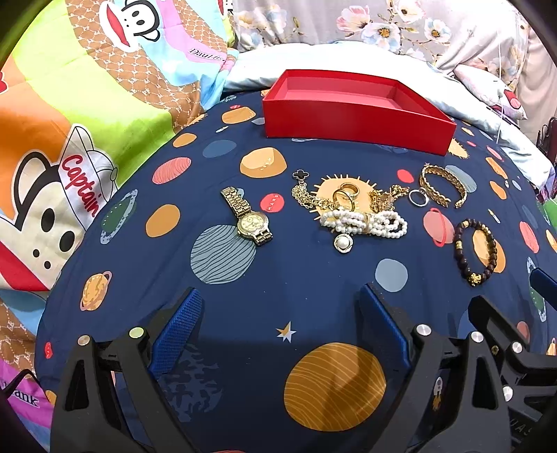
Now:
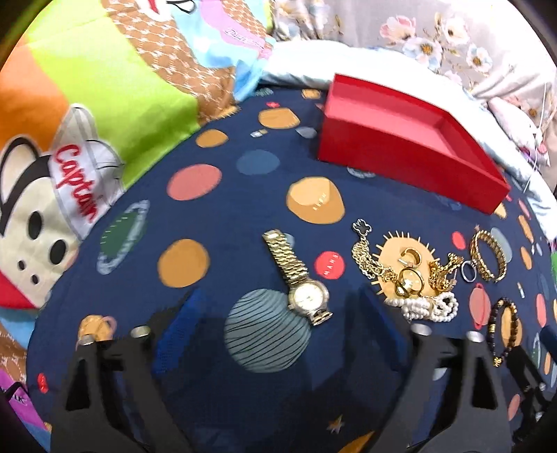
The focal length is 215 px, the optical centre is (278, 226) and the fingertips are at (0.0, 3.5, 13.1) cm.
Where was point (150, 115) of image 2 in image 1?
[134, 129]
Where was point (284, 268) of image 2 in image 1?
[234, 208]
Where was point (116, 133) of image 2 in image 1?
[108, 143]
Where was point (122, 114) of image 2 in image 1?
[111, 129]
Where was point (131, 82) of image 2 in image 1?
[115, 104]
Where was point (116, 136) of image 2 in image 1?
[108, 145]
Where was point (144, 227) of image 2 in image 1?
[134, 206]
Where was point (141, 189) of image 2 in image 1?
[131, 184]
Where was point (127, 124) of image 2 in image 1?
[116, 135]
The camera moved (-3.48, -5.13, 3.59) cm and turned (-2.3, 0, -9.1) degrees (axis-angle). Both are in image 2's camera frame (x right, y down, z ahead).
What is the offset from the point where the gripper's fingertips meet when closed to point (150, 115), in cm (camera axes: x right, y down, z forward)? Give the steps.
Same point in image 1: (134, 129)
Lens distortion: too large to triangulate
Depth ≈ 17.5 cm
Right of the camera ≈ -13.6 cm
Down from the camera ≈ -11.7 cm
From the fingertips = (right, down, depth) - fingertips = (-13.6, -11.7, 17.5) - (0.0, 3.5, 13.1) = (-13.6, -15.2, 4.4) cm
Between the fingers? no
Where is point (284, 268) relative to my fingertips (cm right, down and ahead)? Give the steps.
Same point in image 1: (234, 208)
Lens distortion: small
Without the rotation = (234, 208) rotated by (2.3, 0, 9.1) degrees = (238, 193)
Parallax in y = 193 - 268 = -75 px
Pixels from centre = 193 - 226 = -33 px
Depth = (focal length * move down - pixels from centre * move ahead) / parallax = (215 * (-5.13) - (-33) * 3.59) / (-75) = (-1102.95 - (-118.47)) / (-75) = -984.48 / (-75) = 13.1 cm
Right of the camera = (x - centre x) * depth / focal length = (284 - 278) * 13.1 / 215 = 0.4 cm
Down from the camera = (y - centre y) * depth / focal length = (268 - 226) * 13.1 / 215 = 2.6 cm
From the fingertips = (right, down, depth) - fingertips = (0.4, 2.6, 13.1) - (0.0, 3.5, 13.1) = (0.4, -0.9, 0.0) cm
Between the fingers? yes
